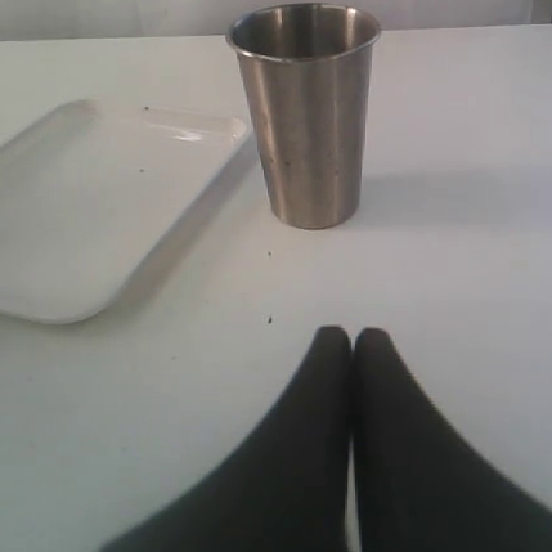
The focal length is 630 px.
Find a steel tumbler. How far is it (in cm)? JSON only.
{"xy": [308, 115], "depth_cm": 35.0}
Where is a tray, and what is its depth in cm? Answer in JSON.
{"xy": [76, 198], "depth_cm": 45.0}
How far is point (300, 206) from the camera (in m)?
0.40
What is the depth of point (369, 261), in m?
0.39
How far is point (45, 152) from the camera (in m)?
0.51
